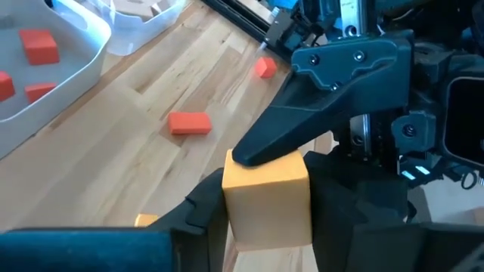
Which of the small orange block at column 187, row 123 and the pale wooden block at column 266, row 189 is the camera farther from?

small orange block

